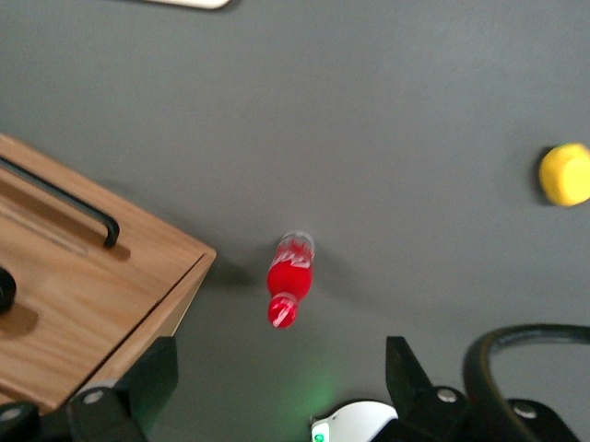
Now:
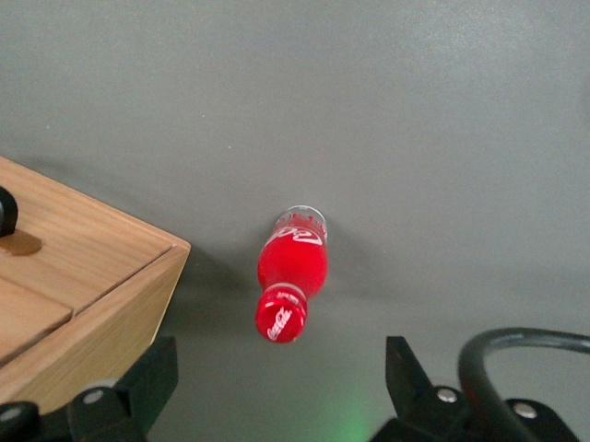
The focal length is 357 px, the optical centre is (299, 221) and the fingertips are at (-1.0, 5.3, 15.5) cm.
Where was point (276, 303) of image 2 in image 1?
[280, 306]
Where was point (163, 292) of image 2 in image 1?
[197, 284]
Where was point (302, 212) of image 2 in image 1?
[298, 239]
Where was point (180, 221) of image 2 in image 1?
[209, 234]
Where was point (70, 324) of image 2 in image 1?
[159, 308]
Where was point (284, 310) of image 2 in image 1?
[284, 310]
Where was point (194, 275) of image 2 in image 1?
[216, 272]
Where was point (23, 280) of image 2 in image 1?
[128, 278]
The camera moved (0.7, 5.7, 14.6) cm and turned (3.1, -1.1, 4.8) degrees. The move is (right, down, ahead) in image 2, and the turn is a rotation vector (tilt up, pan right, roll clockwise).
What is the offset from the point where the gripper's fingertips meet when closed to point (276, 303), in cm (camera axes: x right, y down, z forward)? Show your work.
Same point in image 1: (280, 306)
Lens distortion: small
With the camera's turn undone = (280, 306) rotated by (-3.1, 1.1, -4.8) degrees = (295, 328)
Disparity in y = 328 - 303 = 25 px
Pixels from centre = 328 - 221 = 107 px
Depth = (focal length * move down - pixels from centre * move ahead) / disparity = (357 * 5.7 - 107 * 14.6) / 25 = (2034.9 - 1562.2) / 25 = 472.7 / 25 = 18.9 cm
Right of the camera = (x - centre x) * depth / focal length = (276 - 299) * 18.9 / 357 = -1.2 cm
Down from the camera = (y - centre y) * depth / focal length = (303 - 221) * 18.9 / 357 = 4.3 cm
Offset = (right, down, depth) - fingertips = (-1.2, 4.3, 18.9) - (-1.0, 5.3, 15.5) = (-0.2, -1.0, 3.4) cm
Between the fingers? no
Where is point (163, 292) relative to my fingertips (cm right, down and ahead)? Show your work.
Same point in image 1: (197, 284)
Lens distortion: small
With the camera's turn undone = (197, 284) rotated by (-3.1, 1.1, -4.8) degrees = (210, 312)
Disparity in x = 210 - 163 = 47 px
Pixels from centre = 210 - 299 = -89 px
Depth = (focal length * move right - pixels from centre * move ahead) / disparity = (357 * 0.7 - (-89) * 14.6) / 47 = (249.9 - (-1299.4)) / 47 = 1549.3 / 47 = 33.0 cm
Right of the camera = (x - centre x) * depth / focal length = (163 - 299) * 33.0 / 357 = -12.6 cm
Down from the camera = (y - centre y) * depth / focal length = (292 - 221) * 33.0 / 357 = 6.6 cm
Offset = (right, down, depth) - fingertips = (-12.6, 6.6, 33.0) - (-1.0, 5.3, 15.5) = (-11.6, 1.3, 17.5) cm
Between the fingers? no
